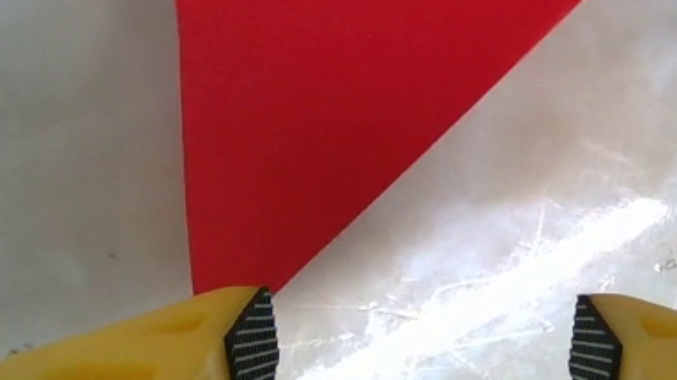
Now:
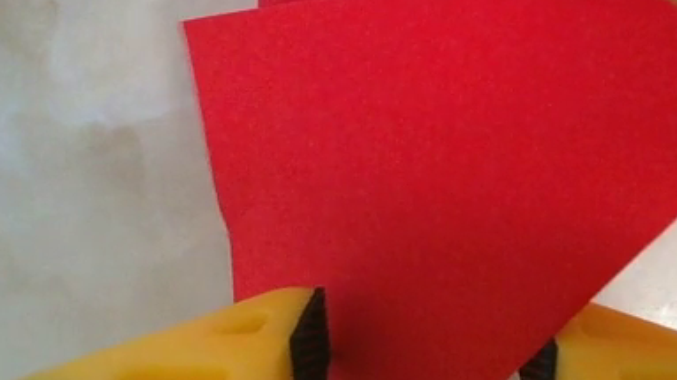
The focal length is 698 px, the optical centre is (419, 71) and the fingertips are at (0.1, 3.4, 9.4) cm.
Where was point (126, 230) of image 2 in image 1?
[73, 29]
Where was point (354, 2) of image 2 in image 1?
out of view
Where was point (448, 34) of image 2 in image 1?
out of view
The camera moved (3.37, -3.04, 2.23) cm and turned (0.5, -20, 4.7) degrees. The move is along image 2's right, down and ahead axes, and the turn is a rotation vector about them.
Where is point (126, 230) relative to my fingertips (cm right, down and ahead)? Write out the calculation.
In image 1: (73, 29)
Lens distortion: small
Without the rotation = (73, 29) rotated by (-0.5, 20, -4.7) degrees = (339, 55)
Disparity in x = 339 − 126 = 213 px
Pixels from centre = 339 − 419 = -80 px
Depth = (focal length × move right − pixels from centre × move ahead) / disparity = (698 × 3.37 − (-80) × 2.23) / 213 = (2352.26 − (-178.4)) / 213 = 2530.66 / 213 = 11.9 cm
Right of the camera = (x − centre x) × depth / focal length = (126 − 419) × 11.9 / 698 = -5.0 cm
Down from the camera = (y − centre y) × depth / focal length = (230 − 71) × 11.9 / 698 = 2.7 cm
Offset = (right, down, depth) − fingertips = (-5.0, 2.7, 11.9) − (0.1, 3.4, 9.4) = (-5.1, -0.7, 2.5) cm
If I closed now, would that point be between the fingertips? no
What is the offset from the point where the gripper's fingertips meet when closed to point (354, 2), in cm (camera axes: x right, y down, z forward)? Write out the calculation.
In image 1: out of view, so can't triangulate
Depth ≈ 10.7 cm
Right of the camera = (x − centre x) × depth / focal length = (354 − 419) × 10.7 / 698 = -1.0 cm
Down from the camera = (y − centre y) × depth / focal length = (2 − 71) × 10.7 / 698 = -1.1 cm
Offset = (right, down, depth) − fingertips = (-1.0, -1.1, 10.7) − (0.1, 3.4, 9.4) = (-1.1, -4.5, 1.3) cm
If I closed now, would that point be between the fingertips? no
